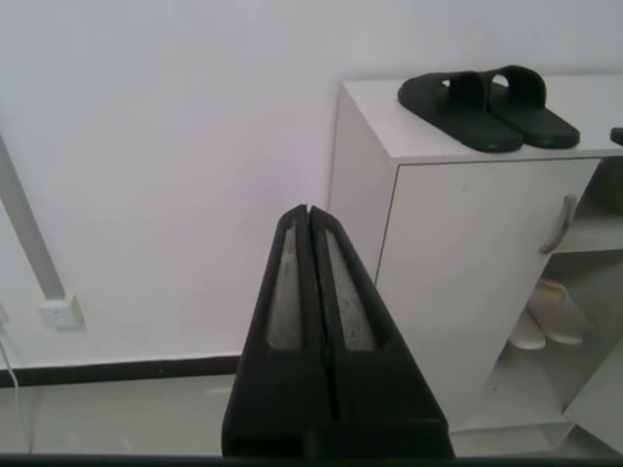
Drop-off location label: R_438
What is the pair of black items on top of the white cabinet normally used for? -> They are slippers, normally worn on the feet.
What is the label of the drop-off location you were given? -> The drop-off location label is R_438.
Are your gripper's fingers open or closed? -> My gripper's fingers are closed together.
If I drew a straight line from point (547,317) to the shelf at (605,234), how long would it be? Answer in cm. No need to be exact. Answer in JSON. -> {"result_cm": 19}
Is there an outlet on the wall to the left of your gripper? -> Yes, there is.
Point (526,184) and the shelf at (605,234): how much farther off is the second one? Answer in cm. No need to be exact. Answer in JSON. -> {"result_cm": 23}
